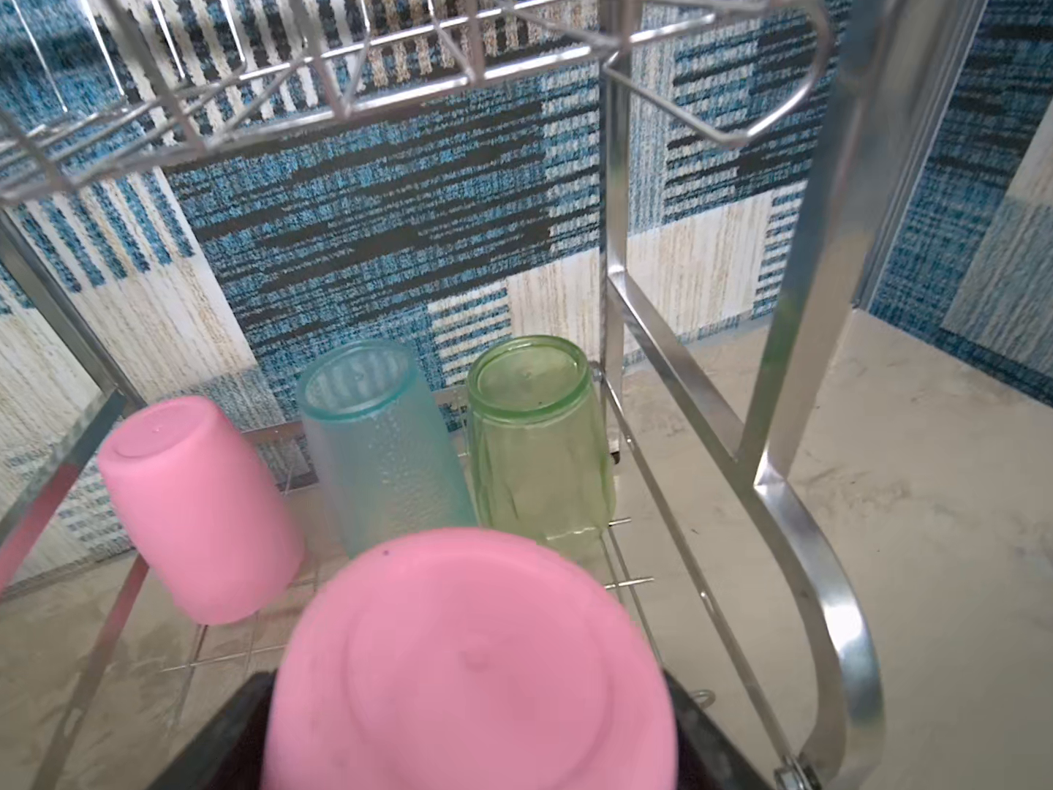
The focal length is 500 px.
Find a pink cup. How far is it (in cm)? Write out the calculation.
Pixel: (195, 496)
Endpoints: (143, 409), (261, 607)
Span in the image = sqrt((261 - 143)^2 + (607 - 409)^2) = 230 px
Actual span: about 11.8 cm
Distance from the camera = focal length * actual span / span in the image = 500 * 11.8 / 230 = 25.7 cm
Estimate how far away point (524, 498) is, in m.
0.252
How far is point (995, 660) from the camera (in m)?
0.249
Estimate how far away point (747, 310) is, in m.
0.507
